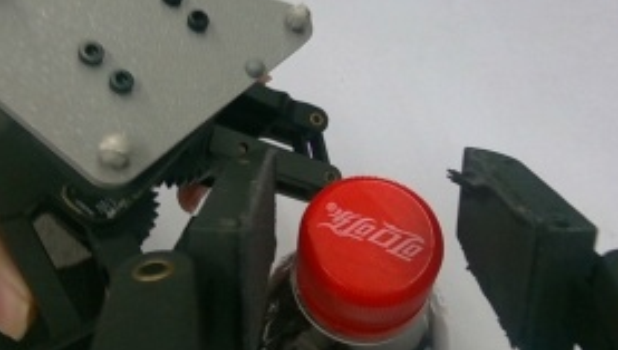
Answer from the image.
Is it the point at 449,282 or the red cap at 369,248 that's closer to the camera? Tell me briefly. It looks like the red cap at 369,248 is nearer.
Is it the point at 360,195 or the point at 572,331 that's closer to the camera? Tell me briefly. It looks like the point at 572,331 is nearer.
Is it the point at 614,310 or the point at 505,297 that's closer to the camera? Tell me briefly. It looks like the point at 614,310 is nearer.
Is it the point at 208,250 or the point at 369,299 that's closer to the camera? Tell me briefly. It looks like the point at 208,250 is nearer.
